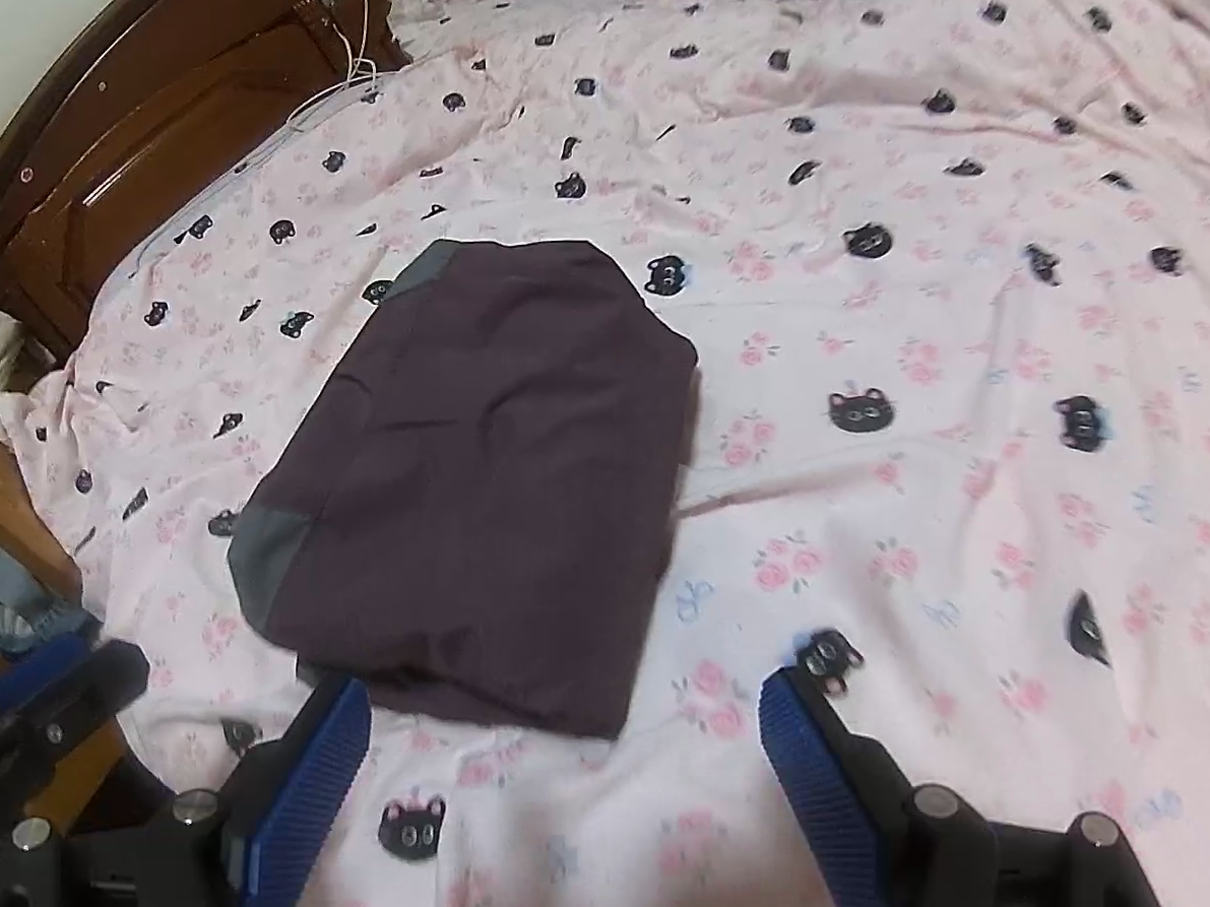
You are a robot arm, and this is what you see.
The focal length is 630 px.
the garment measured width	157mm
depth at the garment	225mm
